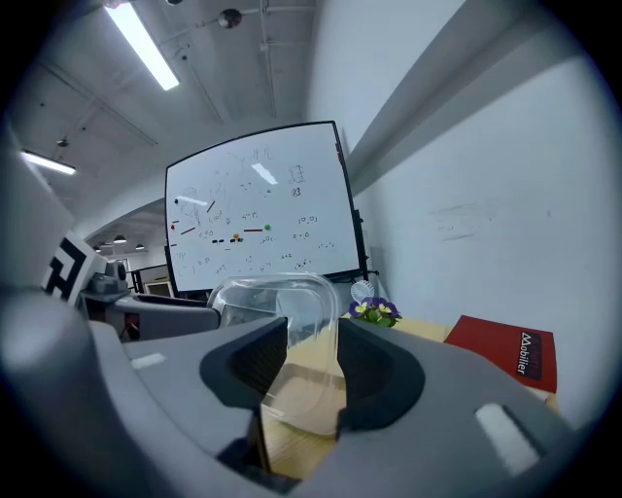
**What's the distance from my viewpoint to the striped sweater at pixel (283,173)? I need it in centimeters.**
There isn't a striped sweater in this view.

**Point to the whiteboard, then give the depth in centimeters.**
(259,210), 72.0 cm

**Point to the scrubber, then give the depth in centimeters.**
The camera can't see the scrubber from here.

